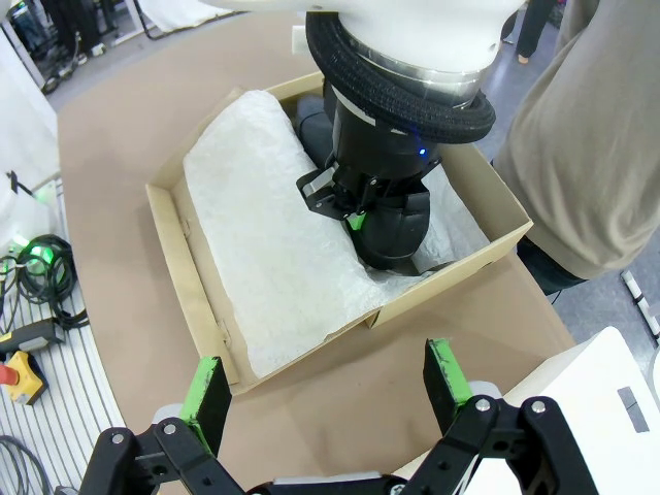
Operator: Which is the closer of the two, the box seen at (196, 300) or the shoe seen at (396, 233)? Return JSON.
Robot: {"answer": "shoe"}
